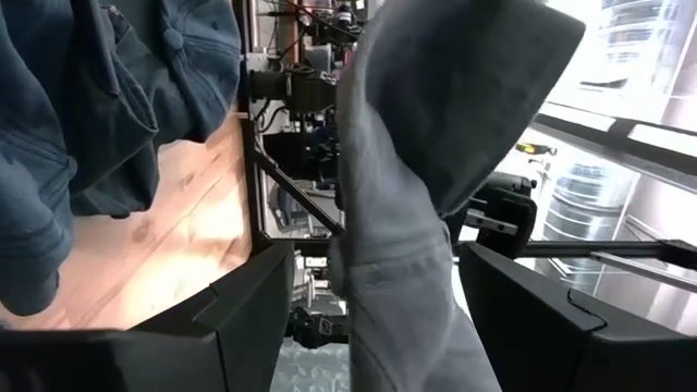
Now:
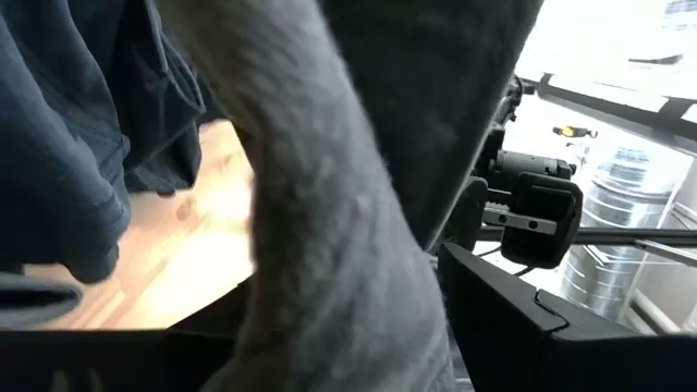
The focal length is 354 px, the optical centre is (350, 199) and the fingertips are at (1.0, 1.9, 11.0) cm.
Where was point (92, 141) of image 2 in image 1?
[32, 164]
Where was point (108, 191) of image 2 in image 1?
[45, 216]
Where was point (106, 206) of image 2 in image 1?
[42, 232]
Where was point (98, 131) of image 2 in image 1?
[41, 153]
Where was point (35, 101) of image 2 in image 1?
out of view
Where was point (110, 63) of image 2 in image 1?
[57, 83]
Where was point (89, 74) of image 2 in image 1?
[31, 95]
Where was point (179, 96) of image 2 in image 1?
[130, 117]
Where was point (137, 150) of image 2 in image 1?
[86, 171]
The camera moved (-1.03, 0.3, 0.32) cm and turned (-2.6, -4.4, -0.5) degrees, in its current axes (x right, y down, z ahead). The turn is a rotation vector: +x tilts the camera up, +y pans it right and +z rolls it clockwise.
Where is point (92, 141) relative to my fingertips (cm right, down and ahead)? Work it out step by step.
Match in image 1: (32, 164)
Lens distortion: small
Without the rotation = (32, 164) rotated by (2.6, 4.4, 0.5) degrees = (77, 148)
Disparity in x = 77 - 92 = -15 px
Pixels from centre = 77 - 350 = -273 px
Depth = (focal length · move right - pixels from centre · move ahead) / disparity = (354 · (-1.03) - (-273) · 0.32) / (-15) = (-364.62 - (-87.36)) / (-15) = -277.26 / (-15) = 18.5 cm
Right of the camera ≈ -13.7 cm
Down from the camera ≈ -3.1 cm
From the fingertips = (right, down, depth) - fingertips = (-13.7, -3.1, 18.5) - (1.0, 1.9, 11.0) = (-14.7, -5.0, 7.5) cm
Is that point where the fingertips would close? no
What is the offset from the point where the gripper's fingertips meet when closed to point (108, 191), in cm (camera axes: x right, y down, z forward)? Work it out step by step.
Match in image 1: (45, 216)
Lens distortion: small
Without the rotation = (45, 216) rotated by (2.6, 4.4, 0.5) degrees = (90, 197)
Disparity in x = 90 - 108 = -18 px
Pixels from centre = 90 - 350 = -260 px
Depth = (focal length · move right - pixels from centre · move ahead) / disparity = (354 · (-1.03) - (-260) · 0.32) / (-18) = (-364.62 - (-83.2)) / (-18) = -281.42 / (-18) = 15.6 cm
Right of the camera ≈ -10.8 cm
Down from the camera ≈ -0.4 cm
From the fingertips = (right, down, depth) - fingertips = (-10.8, -0.4, 15.6) - (1.0, 1.9, 11.0) = (-11.8, -2.3, 4.6) cm
Is that point where the fingertips would close? no
